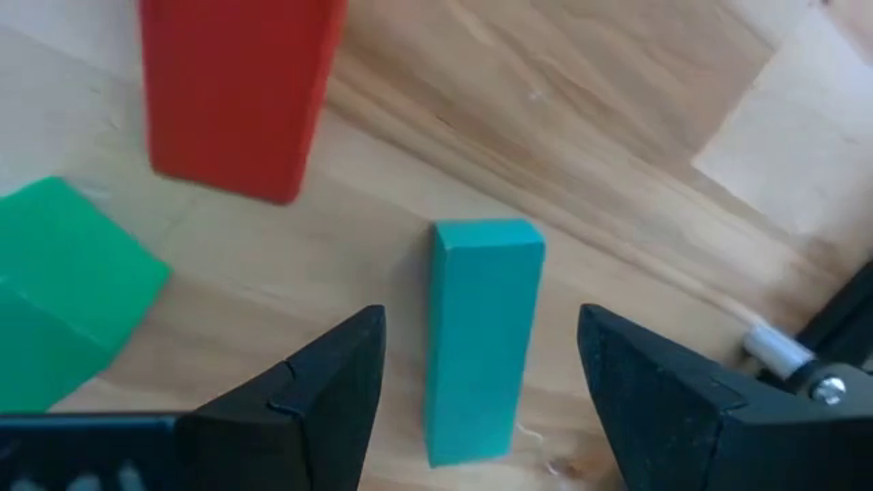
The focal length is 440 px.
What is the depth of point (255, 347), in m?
0.119
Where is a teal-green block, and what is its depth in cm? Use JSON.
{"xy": [489, 251], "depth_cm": 10.0}
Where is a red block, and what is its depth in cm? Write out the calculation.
Location: (238, 53)
Opposite edges: (148, 101), (321, 101)
Apparent size = 321 - 148 = 173 px
Real size: about 3.1 cm
Depth = focal length * real size / apparent size = 440 * 3.1 / 173 = 7.9 cm
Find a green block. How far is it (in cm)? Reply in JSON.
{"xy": [83, 278], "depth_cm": 8.0}
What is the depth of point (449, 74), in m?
0.098
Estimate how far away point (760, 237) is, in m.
0.141
